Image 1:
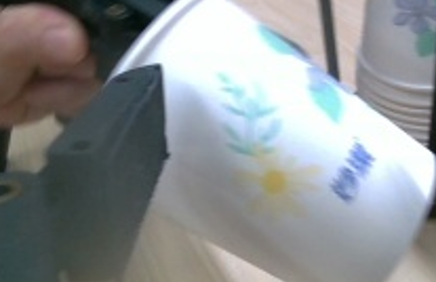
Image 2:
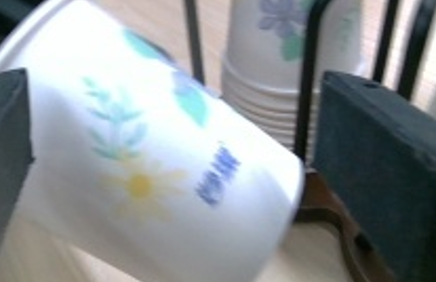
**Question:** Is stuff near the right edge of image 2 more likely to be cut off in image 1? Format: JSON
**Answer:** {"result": "yes"}

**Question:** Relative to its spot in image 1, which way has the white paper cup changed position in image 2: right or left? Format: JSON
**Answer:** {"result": "left"}

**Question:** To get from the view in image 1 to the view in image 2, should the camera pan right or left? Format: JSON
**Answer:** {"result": "right"}

